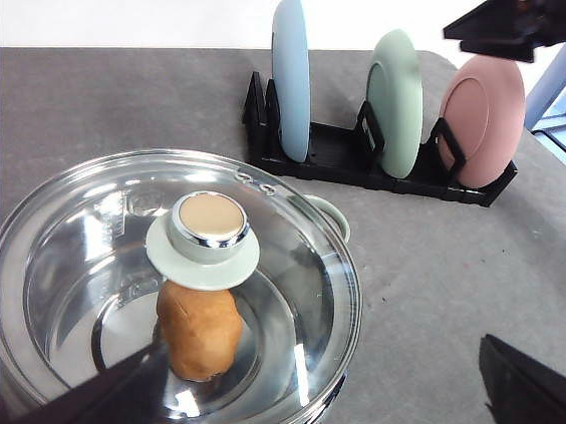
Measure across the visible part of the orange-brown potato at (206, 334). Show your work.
True size ≈ 6.1 cm
Edge pixels: (159, 327), (238, 339)
Apparent size = √((238 − 159)² + (339 − 327)²) = 80 px
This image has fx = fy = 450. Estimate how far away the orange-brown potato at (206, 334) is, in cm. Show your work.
Depth = focal length × true size / apparent size = 450 × 6.1 / 80 = 34.3 cm
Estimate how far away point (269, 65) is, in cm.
83.4
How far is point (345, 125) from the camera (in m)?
0.787
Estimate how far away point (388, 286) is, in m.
0.568
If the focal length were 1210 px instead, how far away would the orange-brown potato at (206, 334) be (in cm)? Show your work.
Depth = focal length × true size / apparent size = 1210 × 6.1 / 80 = 92.3 cm
